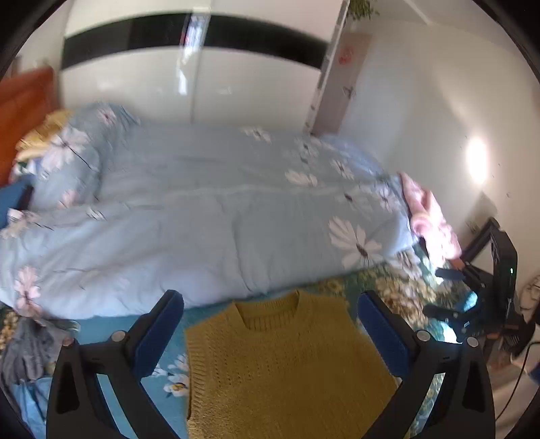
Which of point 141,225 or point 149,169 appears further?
point 149,169

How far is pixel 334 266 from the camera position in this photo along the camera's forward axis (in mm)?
508

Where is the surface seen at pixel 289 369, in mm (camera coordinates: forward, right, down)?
(328, 41, 263)

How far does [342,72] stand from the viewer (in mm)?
1712

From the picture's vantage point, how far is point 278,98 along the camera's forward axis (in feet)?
3.919

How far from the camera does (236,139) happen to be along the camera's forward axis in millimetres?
925

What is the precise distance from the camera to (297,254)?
1.637 ft

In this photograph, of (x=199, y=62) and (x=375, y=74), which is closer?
(x=199, y=62)

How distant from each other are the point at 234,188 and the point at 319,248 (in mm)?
305

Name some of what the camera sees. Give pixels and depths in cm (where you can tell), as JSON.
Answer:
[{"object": "black stand", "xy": [489, 297]}, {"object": "mustard-yellow knitted sleeveless sweater", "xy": [280, 368], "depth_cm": 32.6}, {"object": "teal floral bed sheet", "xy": [172, 368], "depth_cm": 28.9}]

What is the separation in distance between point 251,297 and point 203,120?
3.816ft

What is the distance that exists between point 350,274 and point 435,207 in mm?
570

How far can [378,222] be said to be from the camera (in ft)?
2.150

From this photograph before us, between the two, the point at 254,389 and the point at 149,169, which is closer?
the point at 254,389

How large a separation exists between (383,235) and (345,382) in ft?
1.580

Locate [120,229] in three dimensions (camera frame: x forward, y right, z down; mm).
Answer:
(407, -357, -4)

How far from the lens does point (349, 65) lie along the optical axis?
62.79 inches

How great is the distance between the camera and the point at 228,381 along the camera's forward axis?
29.1 centimetres
